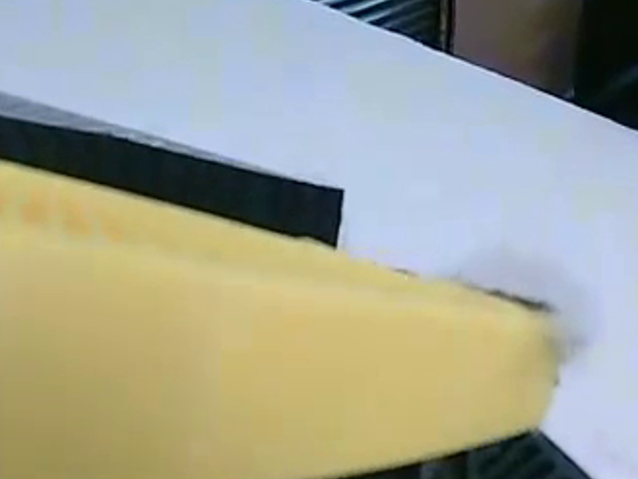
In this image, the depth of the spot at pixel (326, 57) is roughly 49.4 centimetres.
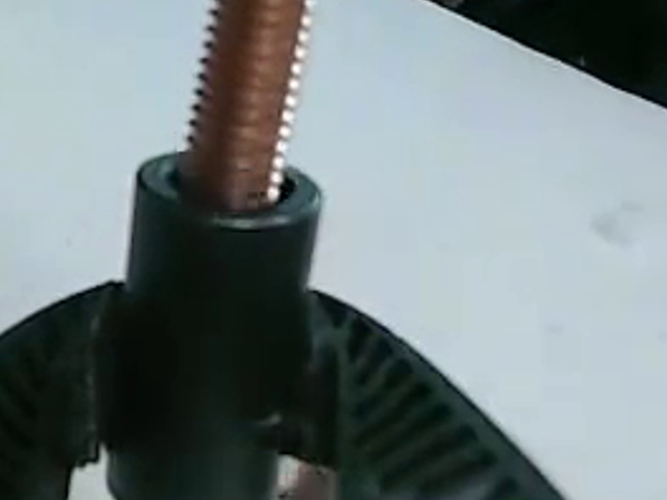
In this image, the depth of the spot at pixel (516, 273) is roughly 35.6 centimetres.
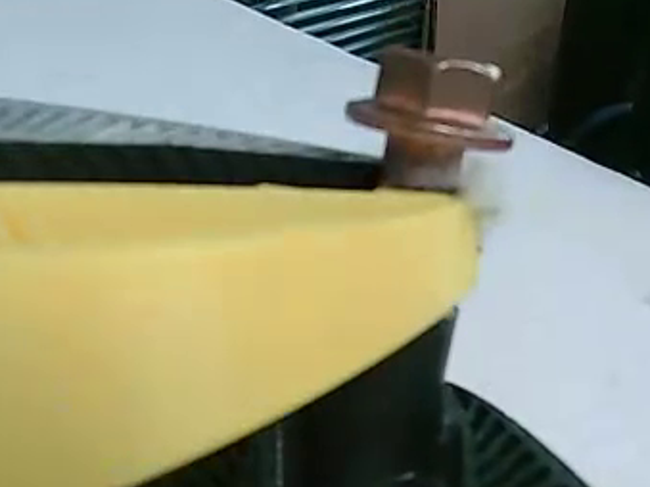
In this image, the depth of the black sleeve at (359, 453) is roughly 11.4 centimetres.
